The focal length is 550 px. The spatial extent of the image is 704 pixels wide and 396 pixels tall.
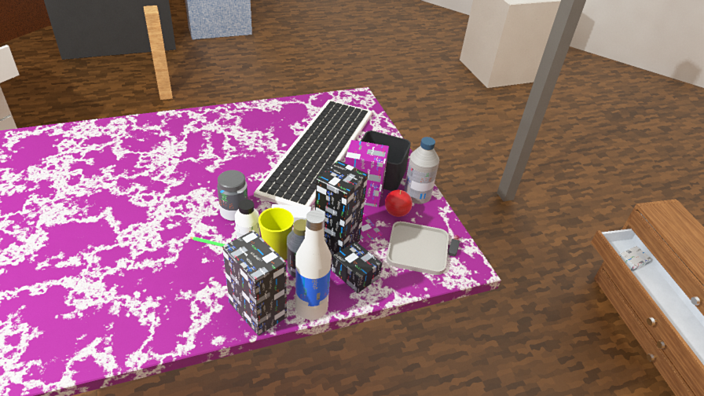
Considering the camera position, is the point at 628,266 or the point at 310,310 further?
the point at 628,266

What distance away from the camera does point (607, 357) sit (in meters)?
1.971

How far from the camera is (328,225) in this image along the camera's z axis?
3.489 ft

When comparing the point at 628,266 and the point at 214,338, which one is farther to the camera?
the point at 628,266

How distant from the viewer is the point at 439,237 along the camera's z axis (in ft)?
3.856

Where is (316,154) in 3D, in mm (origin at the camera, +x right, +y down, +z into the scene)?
(-87, -106, 1336)

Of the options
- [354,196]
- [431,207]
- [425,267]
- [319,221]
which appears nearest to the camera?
[319,221]

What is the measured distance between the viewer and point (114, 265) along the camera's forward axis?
105.7 centimetres

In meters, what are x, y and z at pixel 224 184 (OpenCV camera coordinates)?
(-0.257, -0.028, 1.109)

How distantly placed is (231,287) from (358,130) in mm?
616

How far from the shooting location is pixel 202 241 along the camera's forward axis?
1115mm

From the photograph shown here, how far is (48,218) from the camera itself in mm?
1135

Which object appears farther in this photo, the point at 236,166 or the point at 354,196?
the point at 236,166

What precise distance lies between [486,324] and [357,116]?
1014 mm

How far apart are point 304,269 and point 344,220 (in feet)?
0.505

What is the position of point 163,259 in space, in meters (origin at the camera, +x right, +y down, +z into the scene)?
(-0.368, 0.121, 1.077)

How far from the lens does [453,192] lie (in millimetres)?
2588

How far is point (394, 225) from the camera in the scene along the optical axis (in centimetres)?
118.2

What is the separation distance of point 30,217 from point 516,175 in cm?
193.6

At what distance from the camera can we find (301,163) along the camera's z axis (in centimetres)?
130.7

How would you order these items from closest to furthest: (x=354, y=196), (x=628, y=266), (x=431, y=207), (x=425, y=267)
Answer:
(x=354, y=196), (x=425, y=267), (x=431, y=207), (x=628, y=266)

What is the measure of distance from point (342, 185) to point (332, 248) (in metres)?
0.158

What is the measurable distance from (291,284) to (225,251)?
0.189m
